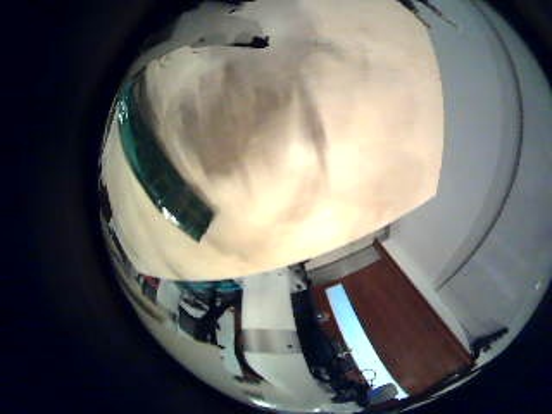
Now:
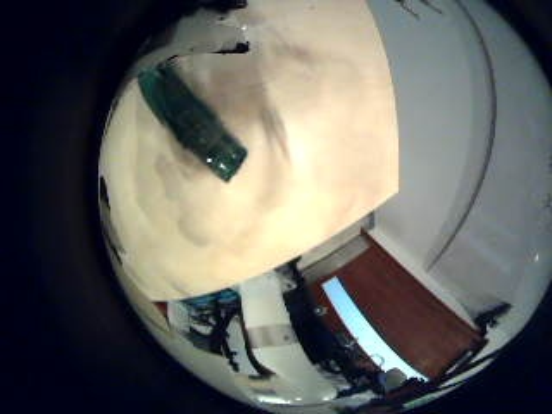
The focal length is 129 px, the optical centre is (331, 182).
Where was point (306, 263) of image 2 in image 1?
[314, 265]
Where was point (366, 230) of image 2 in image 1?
[380, 240]
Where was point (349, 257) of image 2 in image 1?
[357, 266]
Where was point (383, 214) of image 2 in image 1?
[399, 227]
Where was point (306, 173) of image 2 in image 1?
[353, 154]
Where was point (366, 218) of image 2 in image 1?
[382, 229]
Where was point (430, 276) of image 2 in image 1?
[438, 296]
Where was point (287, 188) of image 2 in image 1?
[329, 169]
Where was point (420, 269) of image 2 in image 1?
[429, 288]
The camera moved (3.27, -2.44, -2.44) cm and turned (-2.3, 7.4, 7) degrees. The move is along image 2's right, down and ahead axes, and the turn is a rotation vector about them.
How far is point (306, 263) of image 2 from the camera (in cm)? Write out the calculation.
Match in image 1: (314, 265)
Lens distortion: too large to triangulate
Depth ≈ 138.9 cm
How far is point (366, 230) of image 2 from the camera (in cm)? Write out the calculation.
Match in image 1: (380, 240)
Lens distortion: small
Corrected for the turn = (380, 240) rotated by (2.3, -7.4, -7) degrees = (367, 227)
Disparity in y = 227 − 230 = -3 px, too small to triangulate
Depth ≈ 156.4 cm
